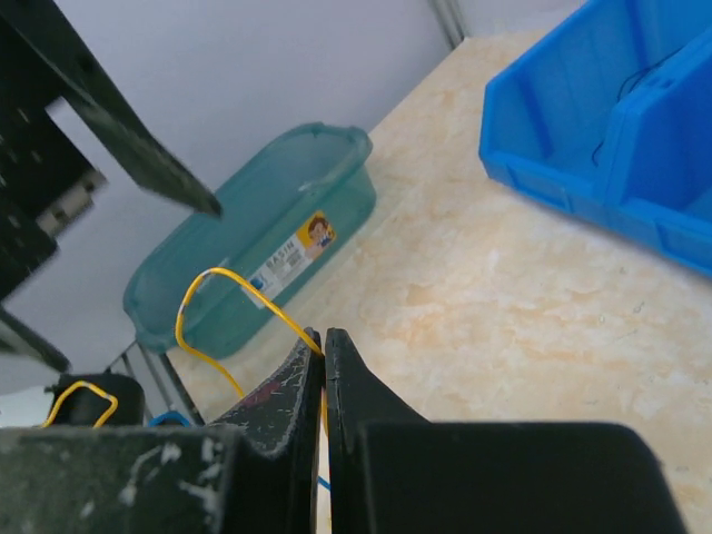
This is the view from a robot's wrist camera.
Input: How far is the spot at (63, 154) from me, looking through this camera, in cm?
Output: 23.2 cm
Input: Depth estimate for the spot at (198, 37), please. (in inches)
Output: 25.3 in
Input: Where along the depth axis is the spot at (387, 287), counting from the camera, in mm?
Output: 507 mm
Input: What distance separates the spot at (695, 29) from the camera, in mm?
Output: 456 mm
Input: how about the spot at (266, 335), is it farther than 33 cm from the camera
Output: Yes
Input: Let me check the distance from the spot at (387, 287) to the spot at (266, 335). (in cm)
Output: 15.8 cm
